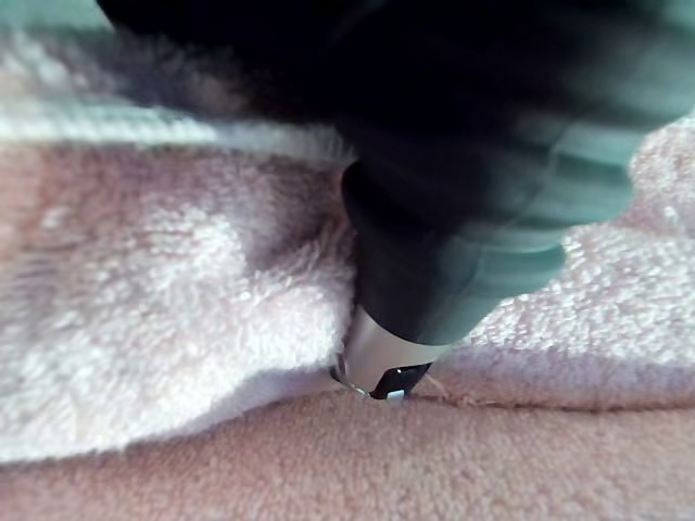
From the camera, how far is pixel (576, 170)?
60 millimeters
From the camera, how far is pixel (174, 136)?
83 millimeters
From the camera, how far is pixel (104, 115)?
78 millimeters
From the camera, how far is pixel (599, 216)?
67 millimeters
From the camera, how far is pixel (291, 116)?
86 millimeters
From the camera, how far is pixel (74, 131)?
77 millimeters
